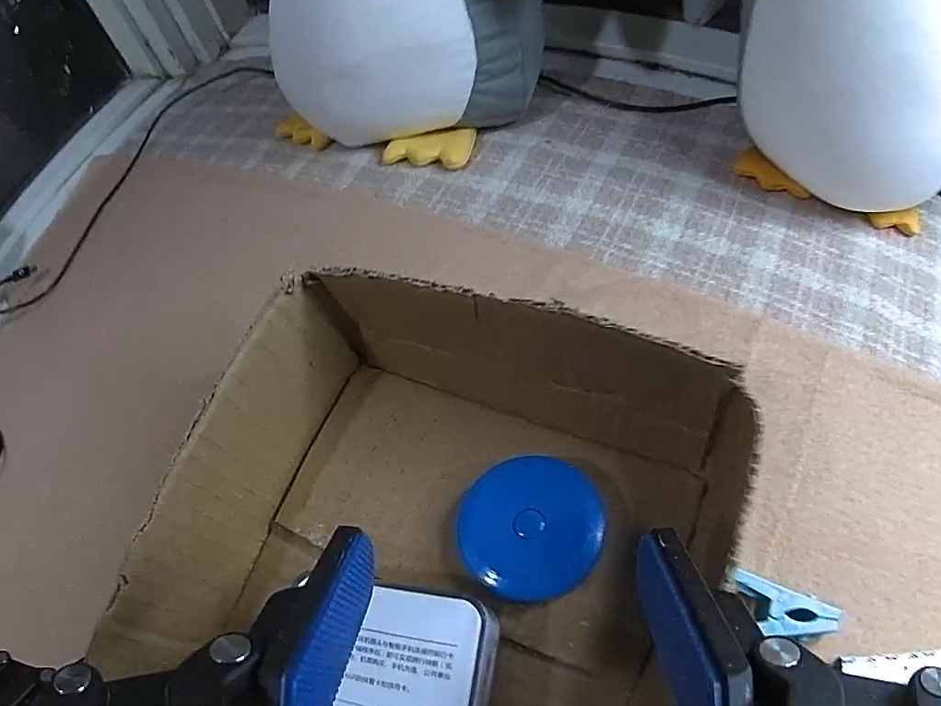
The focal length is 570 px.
Query: Suppose the camera faces due south. Is the light blue clip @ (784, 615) on the east or west side of the blue disc?
Result: West.
Query: Suppose a light puff of air blows the blue disc slightly toward the camera's right. Do the blue disc and the light blue clip end up closer together or further apart?
Result: Closer together.
